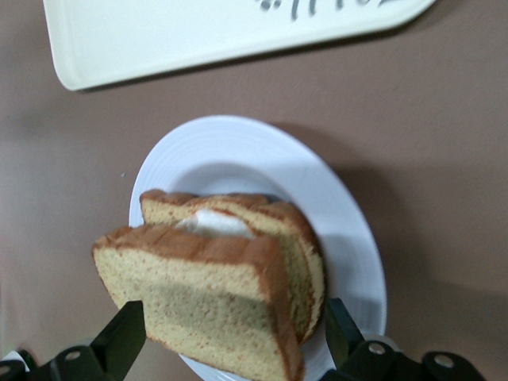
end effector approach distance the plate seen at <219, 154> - 56 mm
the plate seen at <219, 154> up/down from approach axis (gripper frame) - up: 79 mm
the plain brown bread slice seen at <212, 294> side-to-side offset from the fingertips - left: 13 mm
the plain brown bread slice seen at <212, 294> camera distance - 167 mm
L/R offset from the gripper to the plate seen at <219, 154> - left: 13 mm
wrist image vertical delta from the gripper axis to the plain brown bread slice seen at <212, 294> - up: 3 mm
